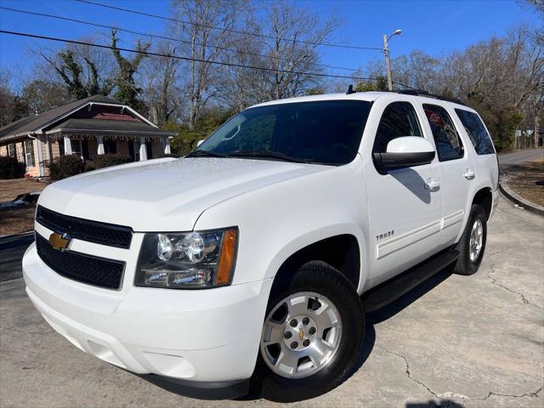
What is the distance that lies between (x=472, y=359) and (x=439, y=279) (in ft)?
5.92

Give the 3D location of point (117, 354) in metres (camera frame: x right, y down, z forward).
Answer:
(-0.75, 0.74, 2.13)

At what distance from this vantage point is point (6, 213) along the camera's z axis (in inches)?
444

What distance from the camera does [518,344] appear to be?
3352 millimetres

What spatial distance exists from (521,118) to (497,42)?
13750 mm

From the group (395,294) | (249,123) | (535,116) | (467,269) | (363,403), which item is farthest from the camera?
(535,116)

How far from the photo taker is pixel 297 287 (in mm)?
2410

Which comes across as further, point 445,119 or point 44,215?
point 445,119

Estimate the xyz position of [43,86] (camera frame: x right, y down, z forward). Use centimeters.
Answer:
(-2462, -1270, 4706)

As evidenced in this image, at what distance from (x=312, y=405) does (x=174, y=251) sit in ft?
4.30

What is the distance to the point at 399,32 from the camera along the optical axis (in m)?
26.5

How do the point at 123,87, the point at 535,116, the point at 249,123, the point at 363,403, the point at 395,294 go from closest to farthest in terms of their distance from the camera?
the point at 363,403 < the point at 395,294 < the point at 249,123 < the point at 123,87 < the point at 535,116

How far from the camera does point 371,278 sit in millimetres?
3000

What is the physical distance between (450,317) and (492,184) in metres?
2.03

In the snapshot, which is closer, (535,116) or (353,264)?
(353,264)

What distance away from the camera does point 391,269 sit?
323 cm

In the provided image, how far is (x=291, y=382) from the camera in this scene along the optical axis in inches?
98.3

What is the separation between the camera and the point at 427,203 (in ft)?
11.6

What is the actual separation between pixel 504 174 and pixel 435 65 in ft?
131

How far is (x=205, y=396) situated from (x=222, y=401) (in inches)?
22.7

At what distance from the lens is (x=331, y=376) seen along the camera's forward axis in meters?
2.61

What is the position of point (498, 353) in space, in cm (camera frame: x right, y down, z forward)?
(167, 110, 321)

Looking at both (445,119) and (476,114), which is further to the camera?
(476,114)
